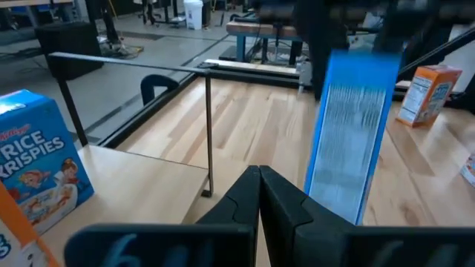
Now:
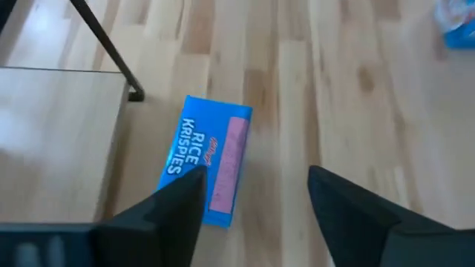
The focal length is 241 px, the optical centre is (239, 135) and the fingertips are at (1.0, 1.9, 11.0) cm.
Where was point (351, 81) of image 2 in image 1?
[395, 213]
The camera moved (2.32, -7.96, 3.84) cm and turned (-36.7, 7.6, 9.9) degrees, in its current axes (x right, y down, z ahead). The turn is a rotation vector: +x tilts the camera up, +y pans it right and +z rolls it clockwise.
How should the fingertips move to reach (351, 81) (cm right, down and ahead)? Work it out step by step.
Same point in image 1: (395, 213)
Lens distortion: small
Without the rotation = (395, 213) rotated by (36.7, -7.6, -9.9) degrees = (354, 29)
Disparity in y = 29 − 81 = -52 px
Pixels from centre = 29 − 135 = -106 px
Depth = (focal length × move down − pixels from centre × move ahead) / disparity = (241 × (-7.96) − (-106) × 3.84) / (-52) = (-1918.36 − (-407.04)) / (-52) = -1511.32 / (-52) = 29.1 cm
Right of the camera = (x − centre x) × depth / focal length = (351 − 239) × 29.1 / 241 = 13.5 cm
Down from the camera = (y − centre y) × depth / focal length = (81 − 135) × 29.1 / 241 = -6.5 cm
From the fingertips = (right, down, depth) − fingertips = (13.5, -6.5, 29.1) − (1.0, 1.9, 11.0) = (12.5, -8.4, 18.1) cm
Between the fingers? no
